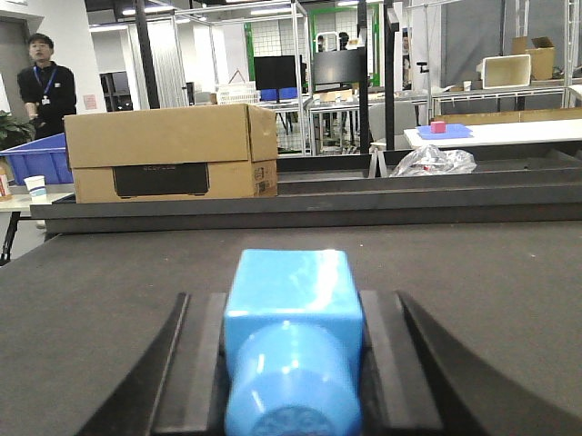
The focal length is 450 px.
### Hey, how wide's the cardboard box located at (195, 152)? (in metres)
0.208 m

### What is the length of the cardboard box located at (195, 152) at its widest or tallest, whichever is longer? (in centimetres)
49.8 cm

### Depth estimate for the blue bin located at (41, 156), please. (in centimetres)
171.4 cm

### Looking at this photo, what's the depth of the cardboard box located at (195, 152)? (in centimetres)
103.4 cm

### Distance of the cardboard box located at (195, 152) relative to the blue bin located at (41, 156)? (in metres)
0.990 m

